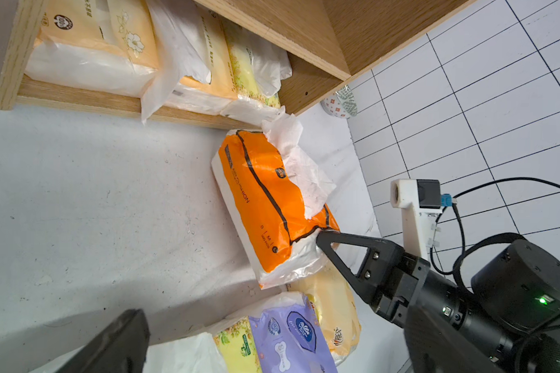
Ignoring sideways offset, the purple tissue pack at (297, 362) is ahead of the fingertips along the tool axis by 3.6 in.
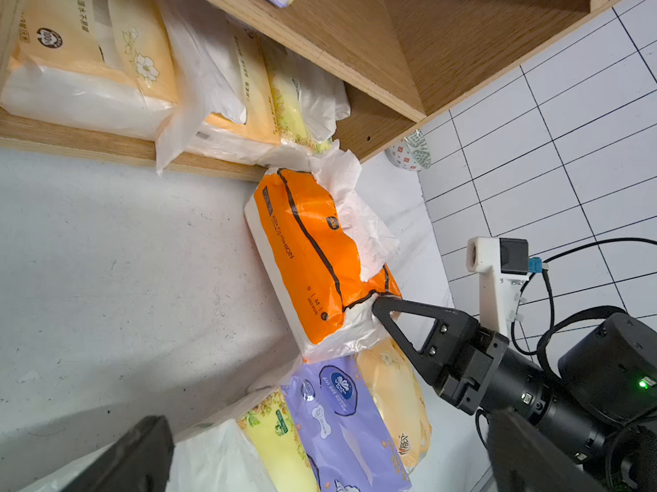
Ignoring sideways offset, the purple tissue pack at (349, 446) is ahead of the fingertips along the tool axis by 4.2 in.
